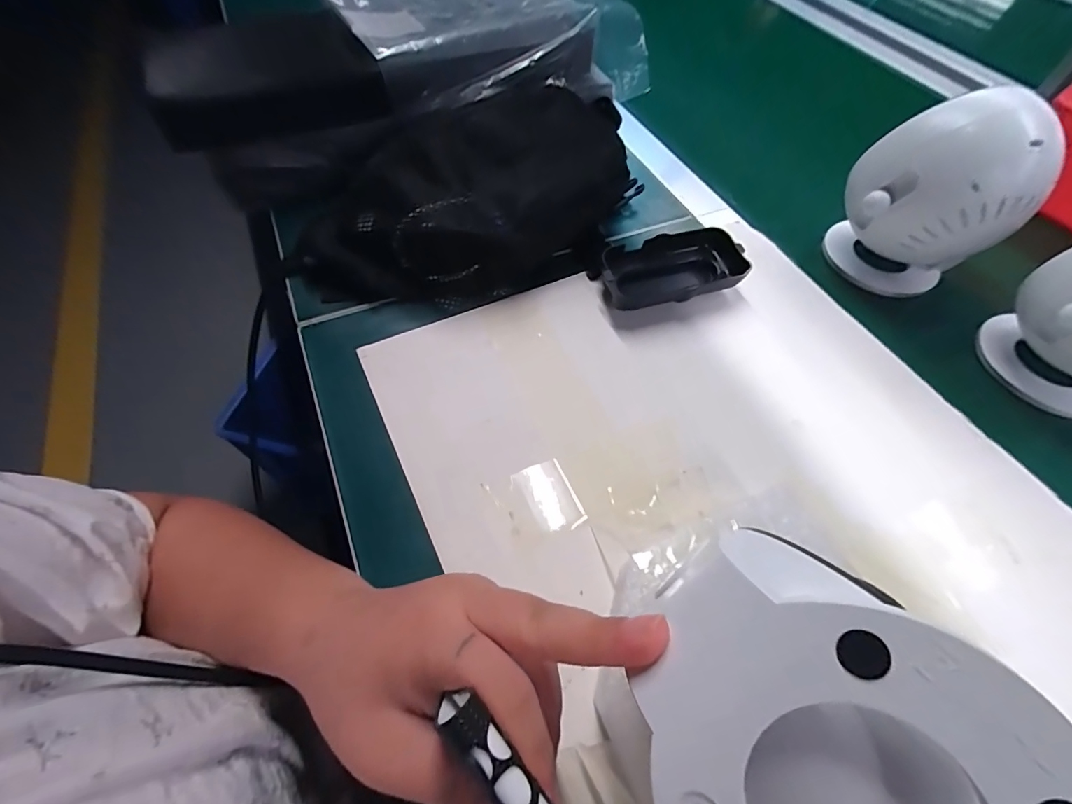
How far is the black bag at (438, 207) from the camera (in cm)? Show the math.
Endpoints: (286, 263), (625, 155)
Physical size ≈ 27.3 cm
Apparent size = √((625 - 286)² + (263 - 155)²) = 356 px
Focal length ≈ 460 px
Depth = focal length · physical size / apparent size = 460 · 27.3 / 356 = 35.3 cm
